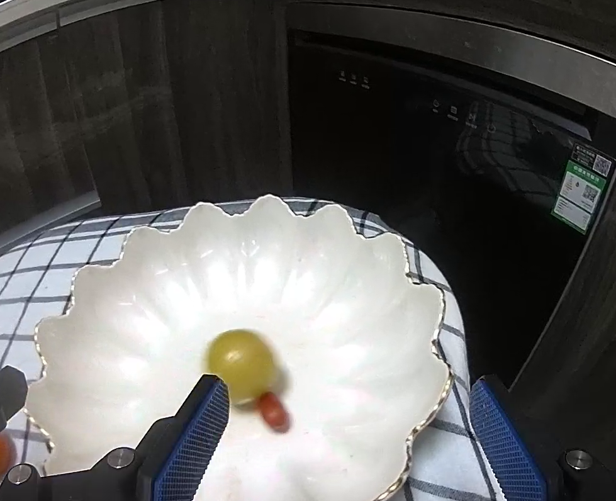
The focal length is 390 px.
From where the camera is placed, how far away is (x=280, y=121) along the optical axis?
0.785 meters

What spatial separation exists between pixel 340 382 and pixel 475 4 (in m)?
0.393

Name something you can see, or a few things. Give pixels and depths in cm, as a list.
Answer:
- green round fruit [242, 364]: 23.4 cm
- small red tomato [275, 411]: 23.1 cm
- white scalloped bowl [143, 317]: 30.8 cm

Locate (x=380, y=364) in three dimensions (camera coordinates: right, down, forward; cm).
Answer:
(4.8, 7.7, 24.9)

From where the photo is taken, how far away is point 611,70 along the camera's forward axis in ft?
0.754

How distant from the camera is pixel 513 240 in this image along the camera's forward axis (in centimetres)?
40.9

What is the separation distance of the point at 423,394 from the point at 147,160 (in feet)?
2.145

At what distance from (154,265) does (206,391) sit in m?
0.247

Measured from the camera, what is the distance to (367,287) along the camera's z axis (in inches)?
11.26

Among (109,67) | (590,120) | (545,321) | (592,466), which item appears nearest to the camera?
(592,466)

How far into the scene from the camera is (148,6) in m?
0.518

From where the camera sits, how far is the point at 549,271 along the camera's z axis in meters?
0.374

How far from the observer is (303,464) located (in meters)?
0.210

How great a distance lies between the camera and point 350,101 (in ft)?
1.881

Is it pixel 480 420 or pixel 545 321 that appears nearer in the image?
pixel 480 420

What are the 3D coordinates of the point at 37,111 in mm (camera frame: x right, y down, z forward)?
(-458, -235, 502)

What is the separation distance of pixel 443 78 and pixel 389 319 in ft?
1.018
